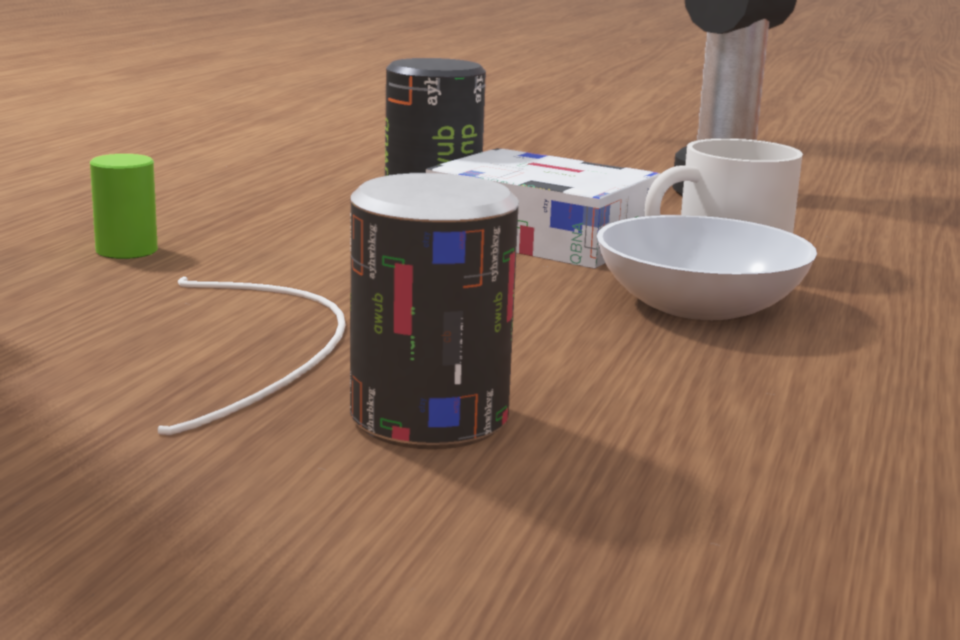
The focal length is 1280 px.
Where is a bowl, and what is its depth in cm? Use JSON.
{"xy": [704, 253], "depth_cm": 82.3}
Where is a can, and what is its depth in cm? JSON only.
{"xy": [431, 308], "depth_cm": 54.4}
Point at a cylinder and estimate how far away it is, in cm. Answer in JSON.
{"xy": [124, 206], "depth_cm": 81.7}
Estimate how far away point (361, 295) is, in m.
0.559
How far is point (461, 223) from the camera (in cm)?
53.4
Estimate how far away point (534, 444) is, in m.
0.579
